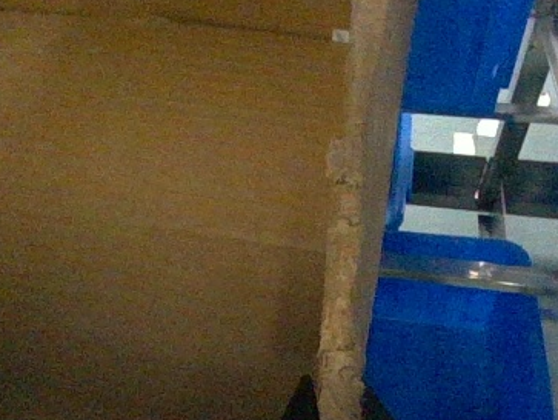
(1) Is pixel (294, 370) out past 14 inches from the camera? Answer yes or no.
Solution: No.
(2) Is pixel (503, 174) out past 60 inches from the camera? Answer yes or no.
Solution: No.
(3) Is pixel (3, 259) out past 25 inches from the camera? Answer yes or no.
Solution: No.
